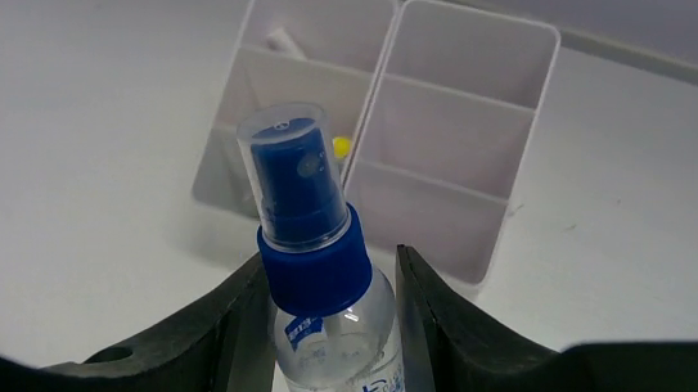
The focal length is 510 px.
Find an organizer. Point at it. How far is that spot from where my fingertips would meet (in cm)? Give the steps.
Where the fingertips would meet: pixel (339, 259), depth ≈ 14.9 cm
Organizer: pixel (359, 58), depth ≈ 35.8 cm
Ahead = object depth − fingertip depth = 35.8 − 14.9 = 20.9 cm
Right of the fingertips ≈ 0.7 cm
Down from the fingertips ≈ -11.4 cm
Total distance = √(ahead² + right² + down²) = √(20.9² + 0.7² + (-11.4)²) = 23.8 cm
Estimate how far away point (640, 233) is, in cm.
36.6
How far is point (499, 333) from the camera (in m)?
0.085
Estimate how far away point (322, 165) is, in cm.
9.3
